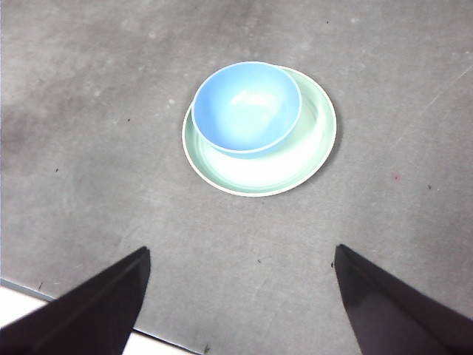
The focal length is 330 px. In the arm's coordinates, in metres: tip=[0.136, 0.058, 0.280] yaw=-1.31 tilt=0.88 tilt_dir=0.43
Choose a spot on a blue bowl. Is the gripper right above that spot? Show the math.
Blue bowl: at (247, 105)
Going straight down, the gripper lands at: (289, 321)
Error right in the picture ≈ -0.044 m
Error up in the picture ≈ 0.283 m
Picture right, in the arm's axes = (cos(yaw), sin(yaw)) = (cos(-1.31), sin(-1.31)) = (0.258, -0.966)
Picture up, in the arm's axes = (-sin(yaw), cos(yaw)) = (0.966, 0.258)
Move = error right × picture right + error up × picture up = -0.044 × (0.258, -0.966) + 0.283 × (0.966, 0.258) = (0.262, 0.116) m
Target = tip + move = (0.136, 0.058) + (0.262, 0.116) = (0.398, 0.174) m
Distance to move = √(0.262² + 0.116²) = 0.287 m
Lined up (within 0.02 m)? 0.287 ≥ 0.02, so no
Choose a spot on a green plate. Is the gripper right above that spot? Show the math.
Green plate: at (273, 173)
Going straight down, the gripper lands at: (289, 321)
Error right in the picture ≈ -0.009 m
Error up in the picture ≈ 0.171 m
Picture right, in the arm's axes = (cos(yaw), sin(yaw)) = (cos(-1.31), sin(-1.31)) = (0.258, -0.966)
Picture up, in the arm's axes = (-sin(yaw), cos(yaw)) = (0.966, 0.258)
Move = error right × picture right + error up × picture up = -0.009 × (0.258, -0.966) + 0.171 × (0.966, 0.258) = (0.163, 0.053) m
Target = tip + move = (0.136, 0.058) + (0.163, 0.053) = (0.299, 0.111) m
Distance to move = √(0.163² + 0.053²) = 0.171 m
Lined up (within 0.02 m)? 0.171 ≥ 0.02, so no
